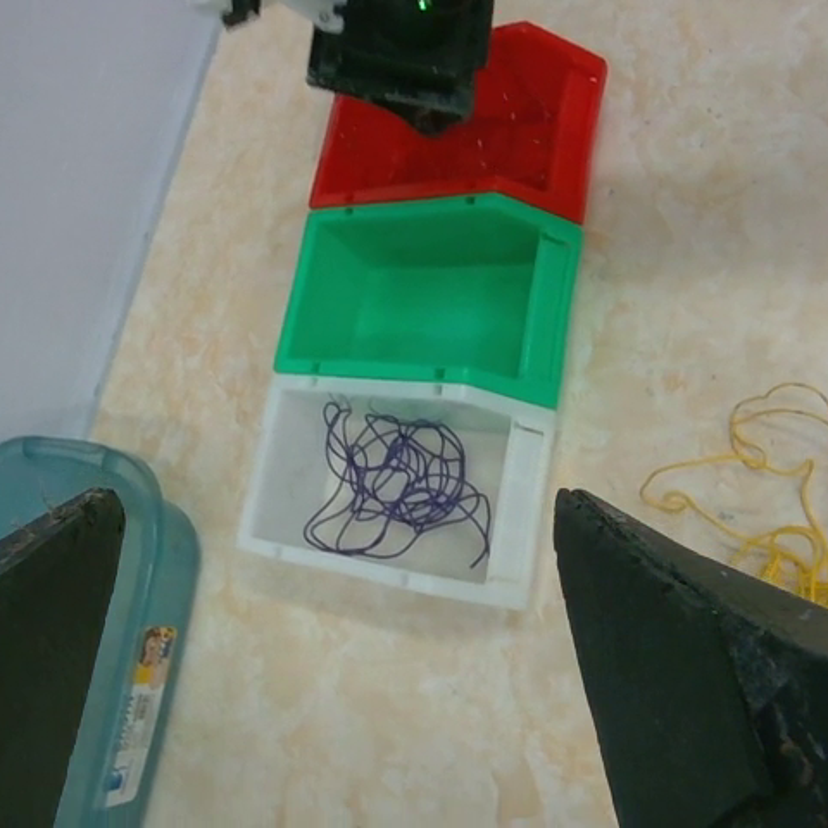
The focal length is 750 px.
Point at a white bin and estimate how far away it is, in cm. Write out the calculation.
Position in the image: (502, 426)
Endpoints: (380, 581), (422, 382)
Apparent size = sqrt((422 - 380)^2 + (581 - 382)^2) = 203 px
Real size ≈ 11.9 cm
Distance = focal length * real size / apparent size = 750 * 11.9 / 203 = 44.0 cm
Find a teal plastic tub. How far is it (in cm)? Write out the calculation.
Position in the image: (437, 280)
Endpoints: (297, 271), (570, 307)
Apparent size = sqrt((570 - 297)^2 + (307 - 271)^2) = 275 px
Real size ≈ 18.3 cm
Distance = focal length * real size / apparent size = 750 * 18.3 / 275 = 49.9 cm
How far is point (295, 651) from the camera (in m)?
0.534
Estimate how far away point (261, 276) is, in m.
0.644
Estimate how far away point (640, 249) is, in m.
0.478
